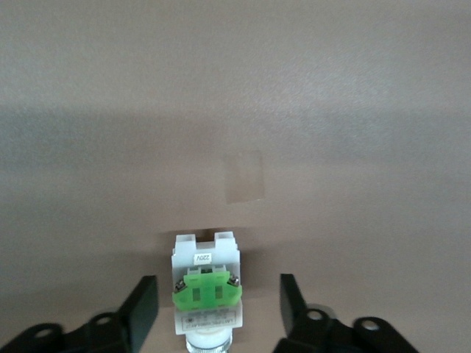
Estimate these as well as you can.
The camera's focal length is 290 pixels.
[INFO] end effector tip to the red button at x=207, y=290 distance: 1.3 centimetres
